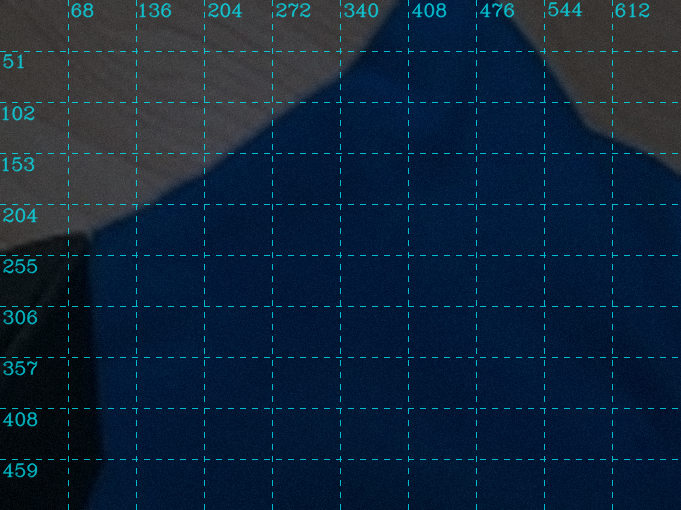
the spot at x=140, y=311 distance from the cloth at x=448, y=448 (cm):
6
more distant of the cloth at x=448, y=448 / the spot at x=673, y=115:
spot at x=673, y=115
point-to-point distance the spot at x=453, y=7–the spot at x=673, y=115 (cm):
6
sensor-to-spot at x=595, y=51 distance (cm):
25
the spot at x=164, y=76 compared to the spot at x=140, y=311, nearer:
spot at x=140, y=311
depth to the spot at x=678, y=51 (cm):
25
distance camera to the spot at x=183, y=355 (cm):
19
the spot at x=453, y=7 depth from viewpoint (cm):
25
